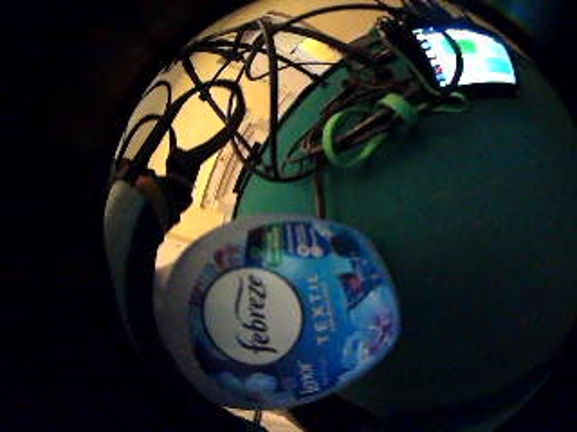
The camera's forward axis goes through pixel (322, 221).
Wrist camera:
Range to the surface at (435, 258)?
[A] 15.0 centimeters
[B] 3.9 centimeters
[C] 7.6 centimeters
C
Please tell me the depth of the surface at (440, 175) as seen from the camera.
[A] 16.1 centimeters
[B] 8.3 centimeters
B
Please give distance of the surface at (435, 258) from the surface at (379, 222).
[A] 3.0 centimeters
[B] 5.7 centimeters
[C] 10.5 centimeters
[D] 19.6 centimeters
B
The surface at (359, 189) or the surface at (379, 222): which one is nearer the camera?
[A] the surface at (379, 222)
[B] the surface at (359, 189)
A
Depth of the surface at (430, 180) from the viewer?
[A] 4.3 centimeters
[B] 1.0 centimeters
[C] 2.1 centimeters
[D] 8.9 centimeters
D
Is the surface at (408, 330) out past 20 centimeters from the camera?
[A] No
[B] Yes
A
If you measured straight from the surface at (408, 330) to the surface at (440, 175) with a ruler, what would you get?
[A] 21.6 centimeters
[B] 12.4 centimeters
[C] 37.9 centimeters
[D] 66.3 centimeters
B
